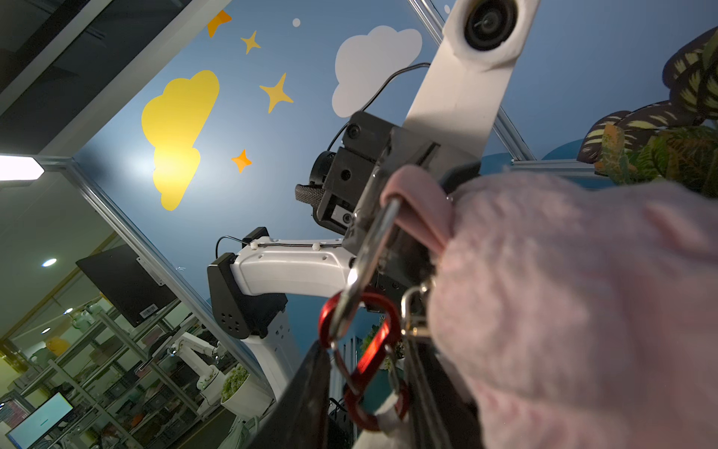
For the spot at (251, 281) versus the spot at (214, 246), closer to the camera is the spot at (251, 281).
For the spot at (292, 429) versus the spot at (229, 301), closer to the camera is the spot at (292, 429).
For the spot at (156, 172) versus the spot at (475, 43), closer to the camera is the spot at (475, 43).
The depth of the spot at (197, 157) is 762 millimeters.
